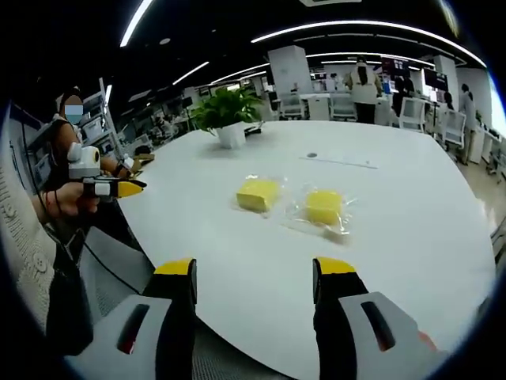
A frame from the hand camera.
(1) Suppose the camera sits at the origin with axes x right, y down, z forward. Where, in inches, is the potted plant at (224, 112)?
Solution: (-5.6, -14.0, 28.9)
